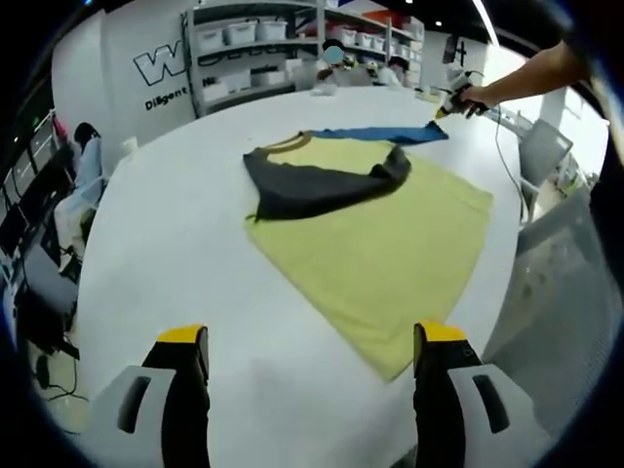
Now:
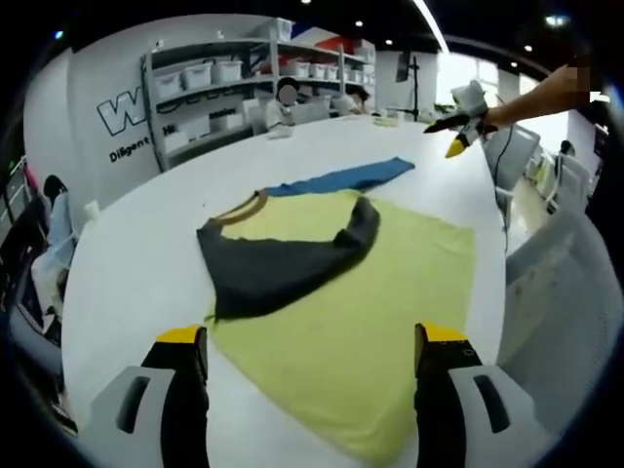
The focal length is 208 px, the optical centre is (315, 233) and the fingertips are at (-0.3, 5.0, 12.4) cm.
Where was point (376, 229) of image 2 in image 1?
[407, 173]
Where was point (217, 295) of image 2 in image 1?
[261, 199]
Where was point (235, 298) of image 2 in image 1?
[277, 203]
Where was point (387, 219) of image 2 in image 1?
[417, 170]
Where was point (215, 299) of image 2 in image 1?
[258, 203]
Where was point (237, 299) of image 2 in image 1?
[279, 204]
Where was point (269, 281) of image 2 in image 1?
[309, 193]
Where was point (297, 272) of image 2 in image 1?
[336, 189]
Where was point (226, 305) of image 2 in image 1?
[268, 208]
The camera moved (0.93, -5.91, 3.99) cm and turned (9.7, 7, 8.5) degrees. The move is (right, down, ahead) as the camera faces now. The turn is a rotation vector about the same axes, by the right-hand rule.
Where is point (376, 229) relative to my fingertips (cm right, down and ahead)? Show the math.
In image 1: (407, 173)
Lens distortion: too large to triangulate
Depth by eye ≈ 31.8 cm
Right of the camera ≈ 9.5 cm
Down from the camera ≈ -0.6 cm
Offset = (right, down, depth) - fingertips = (9.5, -0.6, 31.8) - (-0.3, 5.0, 12.4) = (9.8, -5.6, 19.4) cm
Between the fingers? no
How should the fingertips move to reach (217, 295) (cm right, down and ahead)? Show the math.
In image 1: (261, 199)
Lens distortion: too large to triangulate
Depth by eye ≈ 21.6 cm
Right of the camera ≈ -11.5 cm
Down from the camera ≈ 7.3 cm
Offset = (right, down, depth) - fingertips = (-11.5, 7.3, 21.6) - (-0.3, 5.0, 12.4) = (-11.2, 2.3, 9.2) cm
Between the fingers? no
